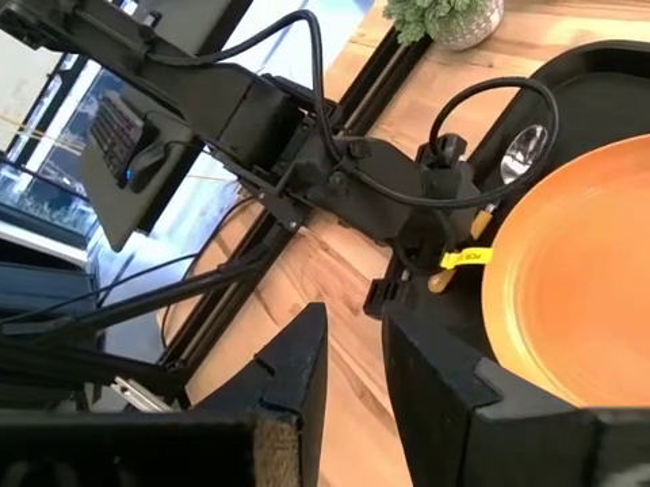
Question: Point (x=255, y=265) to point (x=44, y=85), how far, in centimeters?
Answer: 273.3cm

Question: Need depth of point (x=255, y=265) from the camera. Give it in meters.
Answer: 0.641m

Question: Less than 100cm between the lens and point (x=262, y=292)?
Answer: Yep

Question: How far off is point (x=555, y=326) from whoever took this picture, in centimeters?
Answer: 37.1cm

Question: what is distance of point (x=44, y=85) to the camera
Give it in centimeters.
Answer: 261.6cm

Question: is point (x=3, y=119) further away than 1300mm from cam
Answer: Yep

